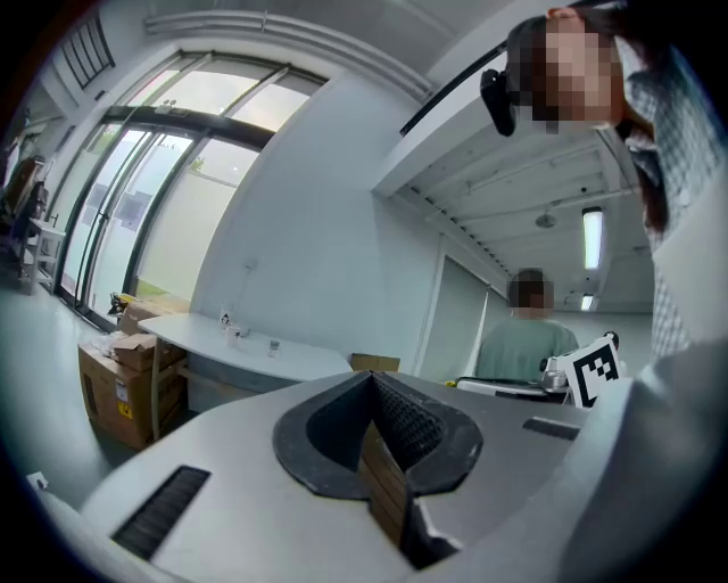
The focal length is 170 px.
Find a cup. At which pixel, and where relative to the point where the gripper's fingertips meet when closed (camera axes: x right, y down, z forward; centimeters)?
(274, 345), offset (-53.0, 26.2, 76.8)

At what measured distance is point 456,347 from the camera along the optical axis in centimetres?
253.7

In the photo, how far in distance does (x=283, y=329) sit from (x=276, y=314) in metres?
0.133

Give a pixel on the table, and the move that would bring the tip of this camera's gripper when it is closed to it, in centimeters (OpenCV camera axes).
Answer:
(297,363), offset (-37.2, 33.3, 71.2)

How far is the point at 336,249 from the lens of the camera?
4.929 ft

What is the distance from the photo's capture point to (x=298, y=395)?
73 mm

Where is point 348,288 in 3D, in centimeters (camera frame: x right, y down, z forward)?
(-16.8, -1.2, 155.0)

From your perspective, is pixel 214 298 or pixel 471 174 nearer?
pixel 214 298

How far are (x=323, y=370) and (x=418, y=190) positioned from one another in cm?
203.9

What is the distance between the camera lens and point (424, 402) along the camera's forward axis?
0.223 ft

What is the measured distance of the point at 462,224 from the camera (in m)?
2.129

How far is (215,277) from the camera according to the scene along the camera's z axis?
1.070 metres

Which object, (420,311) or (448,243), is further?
(448,243)

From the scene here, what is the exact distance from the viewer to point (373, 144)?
169.1 centimetres

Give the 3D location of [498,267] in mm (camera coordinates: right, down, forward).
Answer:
(2416, -421, 2695)

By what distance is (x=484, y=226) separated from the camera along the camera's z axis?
1.985 meters

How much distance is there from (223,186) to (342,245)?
4.727 ft

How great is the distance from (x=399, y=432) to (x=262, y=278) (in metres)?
1.449

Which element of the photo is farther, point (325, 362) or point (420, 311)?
point (420, 311)
